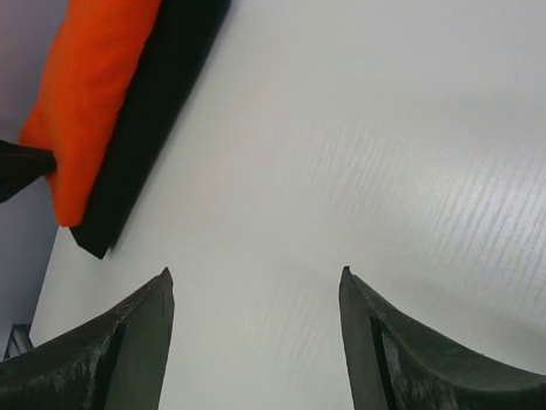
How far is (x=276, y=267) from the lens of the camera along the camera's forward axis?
296 millimetres

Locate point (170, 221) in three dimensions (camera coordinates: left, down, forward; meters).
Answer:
(0.088, 0.014, 0.397)

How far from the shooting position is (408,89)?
0.819ft

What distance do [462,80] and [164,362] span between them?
0.19 meters

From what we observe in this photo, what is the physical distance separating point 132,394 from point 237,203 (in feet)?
0.78

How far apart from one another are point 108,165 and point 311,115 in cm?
22.0

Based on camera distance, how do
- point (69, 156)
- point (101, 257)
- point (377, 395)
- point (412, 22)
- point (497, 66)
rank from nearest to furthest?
point (377, 395) → point (497, 66) → point (412, 22) → point (69, 156) → point (101, 257)

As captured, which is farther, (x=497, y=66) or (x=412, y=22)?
(x=412, y=22)

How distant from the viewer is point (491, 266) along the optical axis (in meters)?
0.20

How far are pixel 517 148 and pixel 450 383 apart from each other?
170 mm

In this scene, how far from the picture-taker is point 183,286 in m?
0.37

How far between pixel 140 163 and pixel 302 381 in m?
0.26

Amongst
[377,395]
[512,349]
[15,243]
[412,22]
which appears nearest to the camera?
[377,395]

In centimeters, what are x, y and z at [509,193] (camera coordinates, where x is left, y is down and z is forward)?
(-10.4, -0.5, 20.2)

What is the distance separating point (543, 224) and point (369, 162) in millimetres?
96

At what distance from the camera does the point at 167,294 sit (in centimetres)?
14.0

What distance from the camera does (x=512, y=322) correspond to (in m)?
0.19

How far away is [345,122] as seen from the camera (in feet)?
0.91

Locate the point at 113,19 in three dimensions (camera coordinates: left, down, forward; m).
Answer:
(0.123, -0.143, 0.360)

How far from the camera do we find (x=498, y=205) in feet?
0.67

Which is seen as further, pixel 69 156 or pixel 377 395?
pixel 69 156

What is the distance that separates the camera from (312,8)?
1.035 ft
